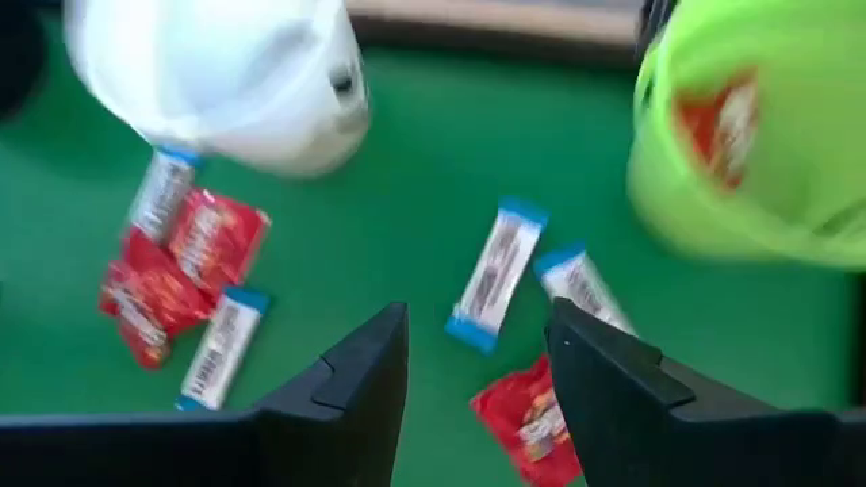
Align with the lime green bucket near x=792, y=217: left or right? right
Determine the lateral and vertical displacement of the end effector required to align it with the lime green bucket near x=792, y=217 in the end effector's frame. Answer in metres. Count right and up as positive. [+0.203, -0.022]
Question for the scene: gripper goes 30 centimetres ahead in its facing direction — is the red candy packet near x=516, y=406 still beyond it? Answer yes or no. No.
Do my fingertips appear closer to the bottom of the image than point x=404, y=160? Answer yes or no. Yes.
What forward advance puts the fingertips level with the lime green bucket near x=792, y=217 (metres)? 0.160
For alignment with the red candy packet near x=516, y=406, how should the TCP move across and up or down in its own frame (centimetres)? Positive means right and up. [+3.5, -13.1]
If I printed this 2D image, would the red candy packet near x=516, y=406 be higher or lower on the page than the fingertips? Lower.
